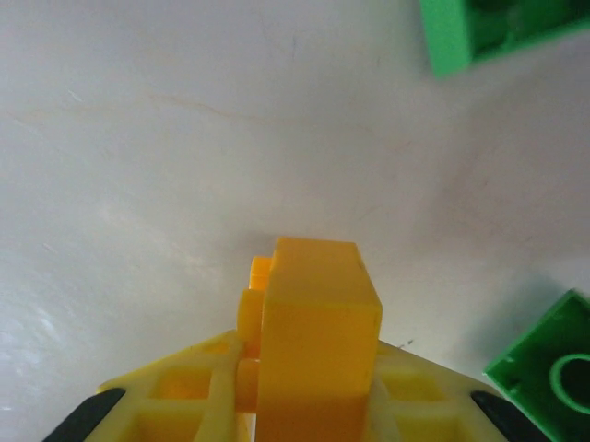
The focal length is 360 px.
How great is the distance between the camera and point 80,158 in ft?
0.314

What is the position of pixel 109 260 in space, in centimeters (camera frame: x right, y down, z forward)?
(-5.3, 1.1, 10.3)

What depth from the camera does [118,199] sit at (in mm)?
98

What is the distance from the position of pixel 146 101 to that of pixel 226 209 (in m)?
0.034

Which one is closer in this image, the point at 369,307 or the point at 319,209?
the point at 369,307

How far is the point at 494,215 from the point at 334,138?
47 mm

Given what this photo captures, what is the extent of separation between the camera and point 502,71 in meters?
0.085

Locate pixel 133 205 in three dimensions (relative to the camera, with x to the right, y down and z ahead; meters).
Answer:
(-0.044, -0.004, 0.098)

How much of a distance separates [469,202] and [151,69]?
0.087 m

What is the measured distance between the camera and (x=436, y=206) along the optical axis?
94 millimetres

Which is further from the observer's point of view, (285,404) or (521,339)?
(521,339)

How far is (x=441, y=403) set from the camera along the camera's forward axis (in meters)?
0.060

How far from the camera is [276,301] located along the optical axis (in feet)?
0.194

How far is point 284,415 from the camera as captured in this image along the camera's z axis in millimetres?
64

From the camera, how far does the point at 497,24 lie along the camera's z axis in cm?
6.3

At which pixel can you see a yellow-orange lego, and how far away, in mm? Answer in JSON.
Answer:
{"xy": [318, 322], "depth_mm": 60}

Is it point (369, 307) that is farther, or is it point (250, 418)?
point (250, 418)

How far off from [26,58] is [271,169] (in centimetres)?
6.7
